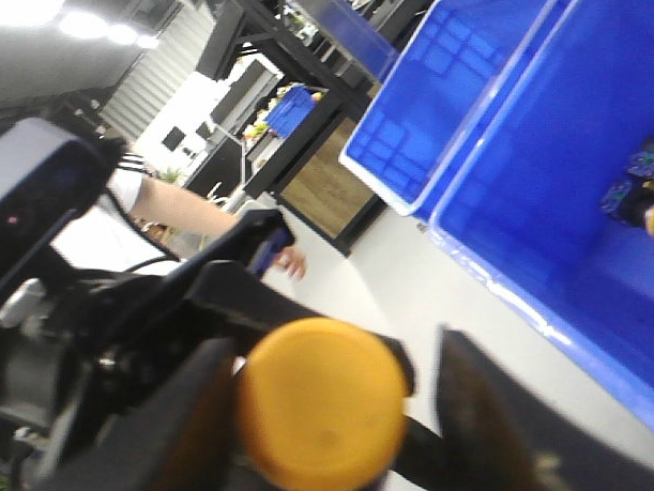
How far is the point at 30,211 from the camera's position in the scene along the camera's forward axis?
180mm

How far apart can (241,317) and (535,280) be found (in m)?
0.422

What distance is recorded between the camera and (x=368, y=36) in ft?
2.986

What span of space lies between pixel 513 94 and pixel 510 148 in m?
0.048

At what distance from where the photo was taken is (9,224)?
0.573 feet

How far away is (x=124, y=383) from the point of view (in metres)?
0.173

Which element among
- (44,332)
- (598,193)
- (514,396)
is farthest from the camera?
(598,193)

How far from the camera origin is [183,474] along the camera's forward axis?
81mm

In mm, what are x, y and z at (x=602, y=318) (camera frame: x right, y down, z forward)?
(248, 65, 482)

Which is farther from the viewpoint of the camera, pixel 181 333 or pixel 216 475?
pixel 181 333

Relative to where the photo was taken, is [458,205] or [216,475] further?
[458,205]

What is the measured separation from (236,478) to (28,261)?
10.4 centimetres

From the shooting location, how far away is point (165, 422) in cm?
8.1

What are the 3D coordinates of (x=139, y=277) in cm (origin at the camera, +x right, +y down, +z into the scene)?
(-6.8, 1.2, 19.3)

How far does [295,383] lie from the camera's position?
0.357ft

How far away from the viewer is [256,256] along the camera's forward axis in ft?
0.729

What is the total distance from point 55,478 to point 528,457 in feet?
0.199

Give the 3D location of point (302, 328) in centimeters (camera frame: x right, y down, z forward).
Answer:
(-0.5, 1.8, 11.4)

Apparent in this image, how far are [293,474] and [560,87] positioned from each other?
472 mm

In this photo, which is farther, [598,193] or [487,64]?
[487,64]

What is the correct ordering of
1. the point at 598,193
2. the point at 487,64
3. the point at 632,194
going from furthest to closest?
the point at 487,64 → the point at 598,193 → the point at 632,194

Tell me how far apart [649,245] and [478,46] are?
53.3 cm

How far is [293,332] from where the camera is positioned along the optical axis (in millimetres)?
114
